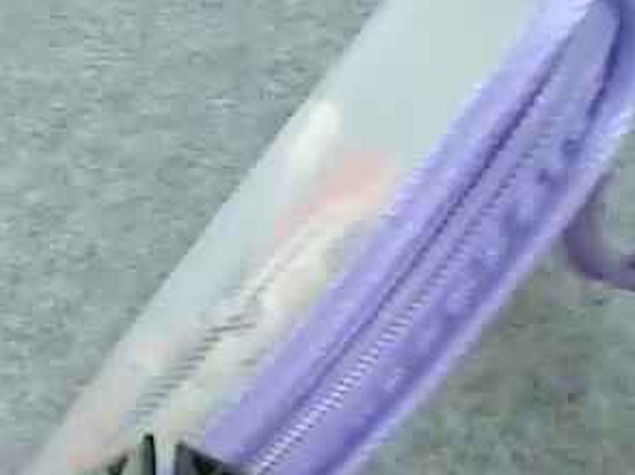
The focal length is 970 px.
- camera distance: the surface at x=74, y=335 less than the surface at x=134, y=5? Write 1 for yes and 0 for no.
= 1
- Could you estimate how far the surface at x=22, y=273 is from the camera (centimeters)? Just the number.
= 35.6
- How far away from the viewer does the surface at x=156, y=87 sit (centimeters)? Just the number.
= 45.1
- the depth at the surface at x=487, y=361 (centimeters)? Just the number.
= 36.5
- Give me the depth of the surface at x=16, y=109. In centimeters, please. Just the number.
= 42.3
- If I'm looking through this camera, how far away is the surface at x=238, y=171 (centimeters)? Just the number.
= 41.9
